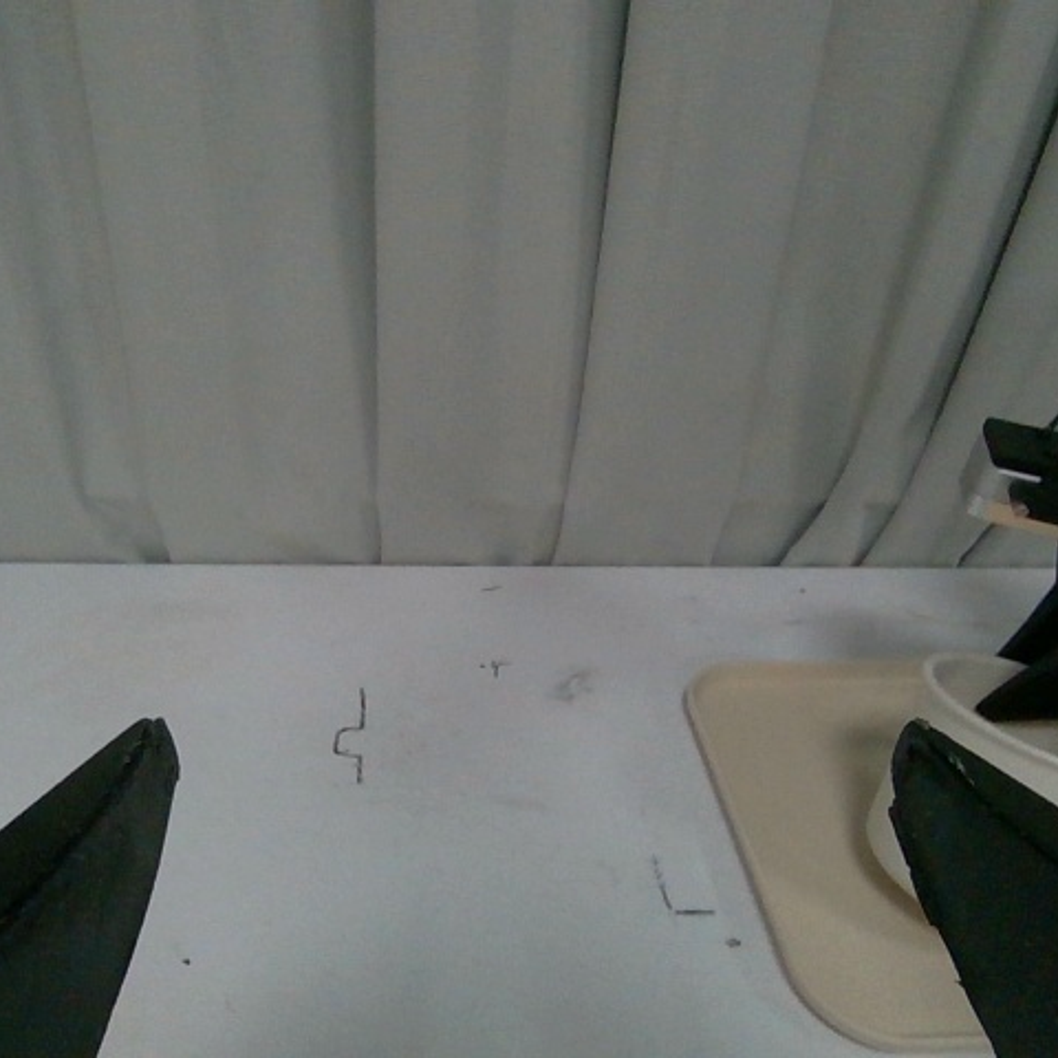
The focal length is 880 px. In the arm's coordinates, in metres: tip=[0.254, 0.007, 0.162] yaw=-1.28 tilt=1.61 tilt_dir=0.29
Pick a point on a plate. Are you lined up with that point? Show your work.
Plate: at (792, 772)
Where the gripper would land if it went straight down: below the picture
Gap right in the picture ~ 0.180 m
Gap up in the picture ~ 0.256 m
Picture right, in the arm's axes = (cos(yaw), sin(yaw)) = (cos(-1.28), sin(-1.28)) = (0.287, -0.958)
Picture up, in the arm's axes = (-sin(yaw), cos(yaw)) = (0.958, 0.287)
Move = gap right * picture right + gap up * picture up = 0.180 * (0.287, -0.958) + 0.256 * (0.958, 0.287) = (0.297, -0.099) m
New position = tip + move = (0.254, 0.007) + (0.297, -0.099) = (0.551, -0.092) m
Distance to move = sqrt(0.297**2 + (-0.099)**2) = 0.313 m
Lined up (within 0.02 m)? 0.313 >= 0.02, so no
